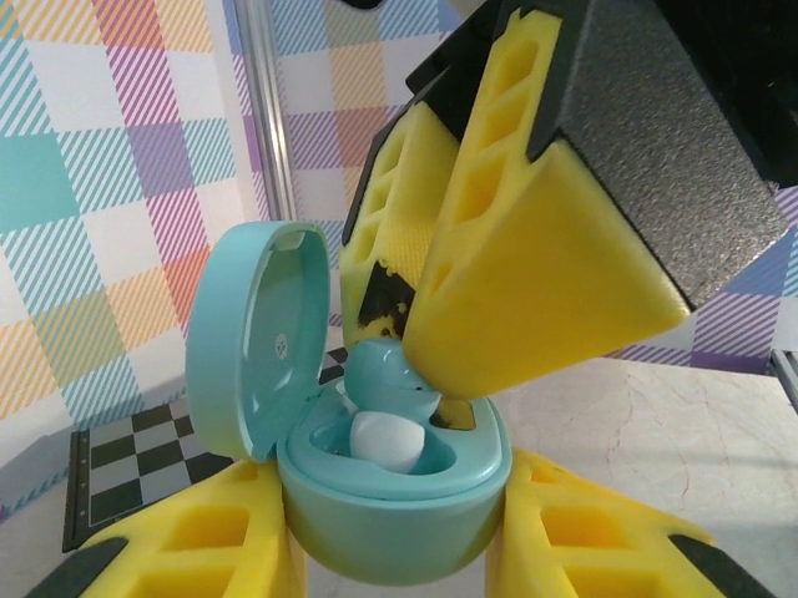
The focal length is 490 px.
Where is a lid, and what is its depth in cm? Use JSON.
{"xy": [264, 339], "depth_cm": 9.0}
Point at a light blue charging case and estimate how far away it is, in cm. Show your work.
Location: (380, 526)
Edge pixels: (201, 277), (476, 555)
Apparent size = sqrt((476 - 201)^2 + (555 - 277)^2) = 391 px
Actual size: about 5.6 cm
Depth = focal length * actual size / apparent size = 490 * 5.6 / 391 = 7.0 cm
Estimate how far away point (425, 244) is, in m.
0.105
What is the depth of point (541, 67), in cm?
6.9
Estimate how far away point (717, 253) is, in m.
0.071
